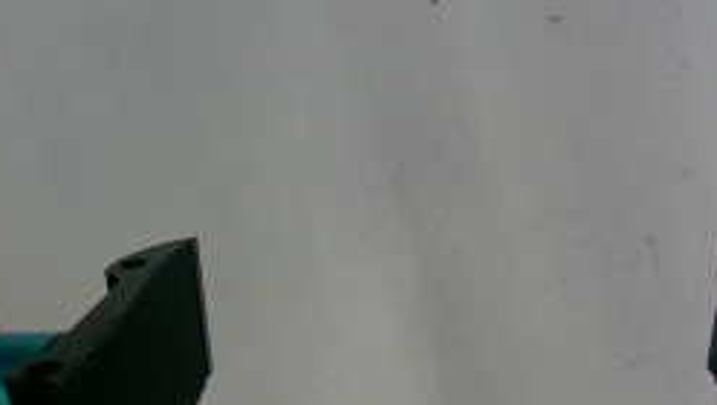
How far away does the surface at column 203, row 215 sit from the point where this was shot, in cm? Approx. 22.4 centimetres
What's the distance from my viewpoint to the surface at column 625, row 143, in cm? Approx. 21.4 centimetres
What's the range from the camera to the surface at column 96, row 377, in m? Approx. 0.071 metres
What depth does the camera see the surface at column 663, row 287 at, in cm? Approx. 21.9 centimetres
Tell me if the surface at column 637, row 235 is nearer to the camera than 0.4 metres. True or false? True
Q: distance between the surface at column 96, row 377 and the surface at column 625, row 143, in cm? Approx. 19.3 centimetres
